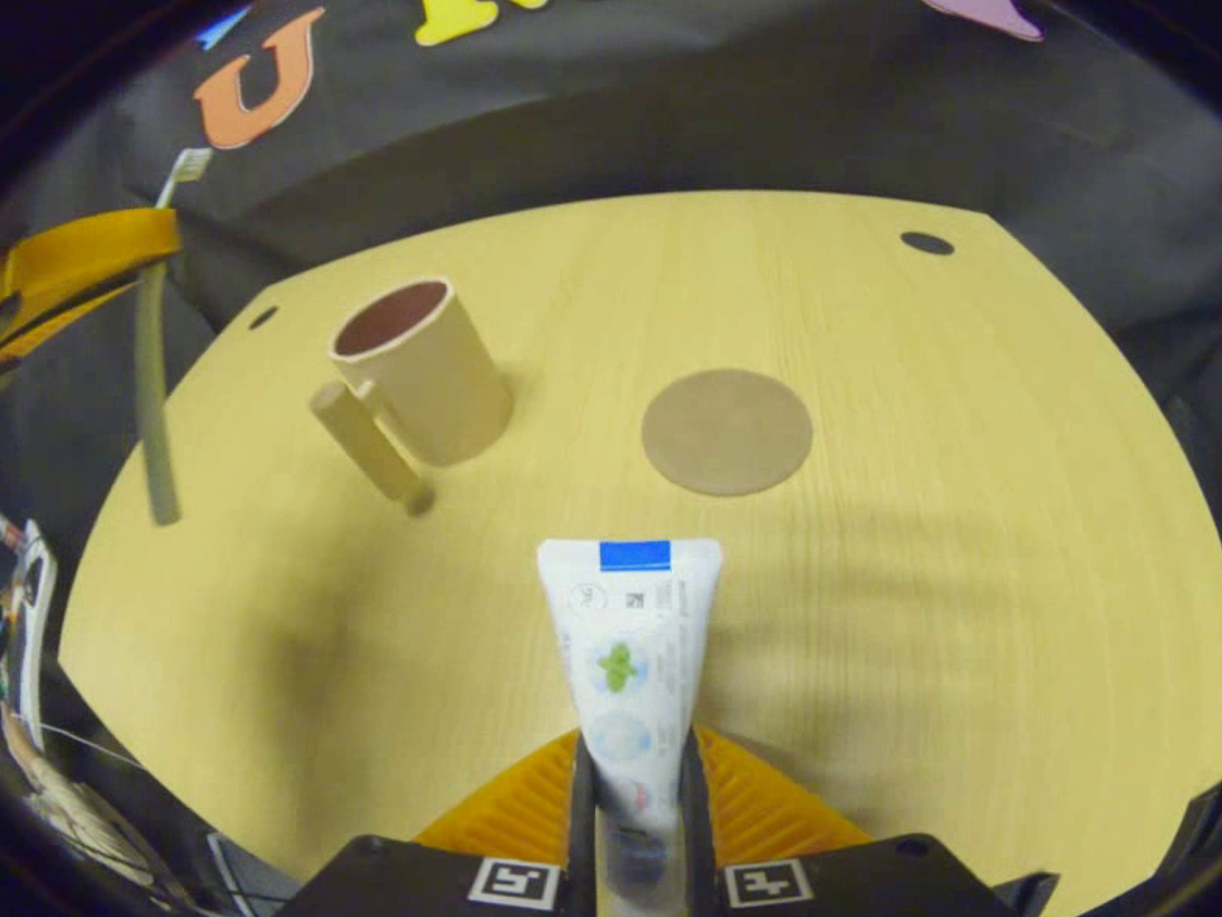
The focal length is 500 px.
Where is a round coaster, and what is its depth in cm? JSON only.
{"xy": [725, 431], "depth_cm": 25.7}
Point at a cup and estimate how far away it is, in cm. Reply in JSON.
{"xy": [413, 361], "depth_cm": 20.8}
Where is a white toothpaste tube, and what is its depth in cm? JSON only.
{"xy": [627, 587], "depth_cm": 11.1}
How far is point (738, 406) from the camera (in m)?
0.266
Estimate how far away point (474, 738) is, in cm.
18.8
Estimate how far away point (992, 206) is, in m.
0.368
